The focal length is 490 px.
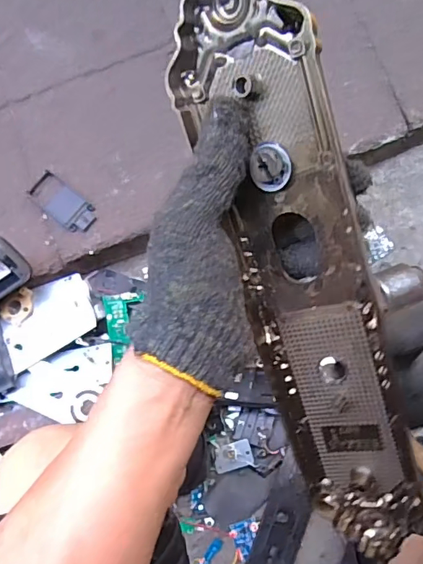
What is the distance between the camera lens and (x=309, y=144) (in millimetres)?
242

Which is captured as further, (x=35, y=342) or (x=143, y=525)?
(x=35, y=342)

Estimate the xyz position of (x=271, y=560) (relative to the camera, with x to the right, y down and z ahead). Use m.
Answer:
(0.089, 0.414, 0.672)

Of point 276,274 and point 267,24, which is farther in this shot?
point 276,274

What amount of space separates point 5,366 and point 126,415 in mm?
599

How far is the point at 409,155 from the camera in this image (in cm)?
84.0

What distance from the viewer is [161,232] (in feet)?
0.804

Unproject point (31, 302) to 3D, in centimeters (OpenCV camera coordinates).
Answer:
(-29.2, 3.7, 82.4)

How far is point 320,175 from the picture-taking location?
0.245 metres

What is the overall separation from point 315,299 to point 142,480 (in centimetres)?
13.5

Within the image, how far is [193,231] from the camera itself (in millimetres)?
240

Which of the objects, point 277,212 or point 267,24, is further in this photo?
point 277,212

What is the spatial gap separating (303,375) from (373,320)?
0.057 metres

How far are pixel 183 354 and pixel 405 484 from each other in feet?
0.522

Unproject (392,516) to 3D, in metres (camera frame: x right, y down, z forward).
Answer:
(0.117, 0.151, 0.289)

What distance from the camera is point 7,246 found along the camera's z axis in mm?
756

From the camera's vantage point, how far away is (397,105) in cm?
81.5

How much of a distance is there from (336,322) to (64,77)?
0.830 meters

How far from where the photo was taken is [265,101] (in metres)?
0.249

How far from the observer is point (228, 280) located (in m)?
0.251

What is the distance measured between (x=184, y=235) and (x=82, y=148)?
27.72 inches
